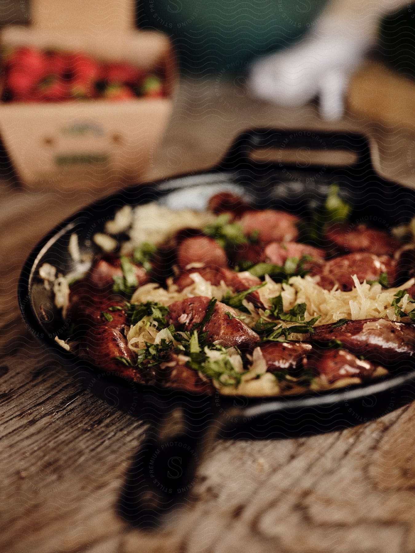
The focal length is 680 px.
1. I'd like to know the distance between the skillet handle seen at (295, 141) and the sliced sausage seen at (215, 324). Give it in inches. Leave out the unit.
6.7
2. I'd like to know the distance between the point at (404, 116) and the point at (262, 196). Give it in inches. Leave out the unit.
10.9
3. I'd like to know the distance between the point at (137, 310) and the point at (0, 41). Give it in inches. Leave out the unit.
14.5
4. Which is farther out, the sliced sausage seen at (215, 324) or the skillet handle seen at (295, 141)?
skillet handle
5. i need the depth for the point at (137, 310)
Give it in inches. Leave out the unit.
15.8
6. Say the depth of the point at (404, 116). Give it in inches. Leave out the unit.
27.4
